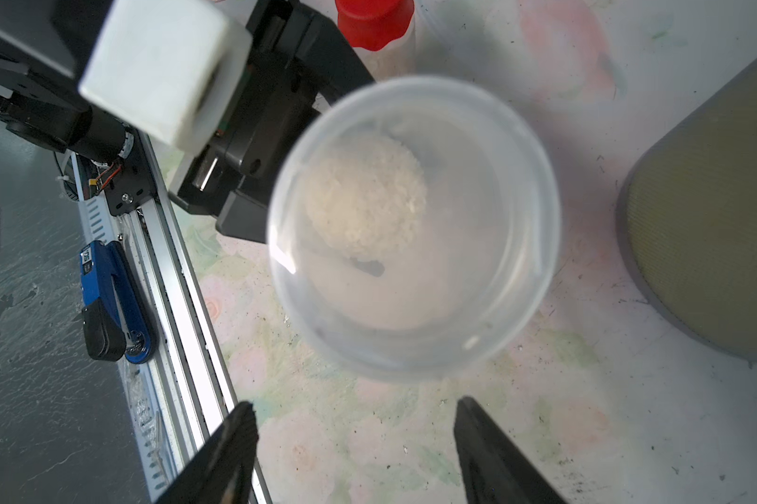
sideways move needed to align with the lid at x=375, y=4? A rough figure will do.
Right by 1 inch
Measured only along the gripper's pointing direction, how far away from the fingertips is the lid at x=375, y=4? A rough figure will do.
10 inches
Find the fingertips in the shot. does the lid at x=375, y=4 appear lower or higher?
Higher
